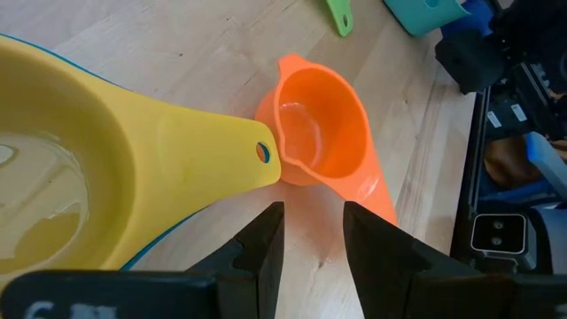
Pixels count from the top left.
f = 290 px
Measured at the fingertips, my distance to the orange measuring cup @ (x=312, y=113) is 10.6 centimetres.
The left-right offset of the yellow cup @ (x=168, y=158) with respect to the end effector is 4.8 centimetres left.
To aim directly at the yellow cup @ (x=168, y=158), the end effector must shift, in its own camera frame, up.
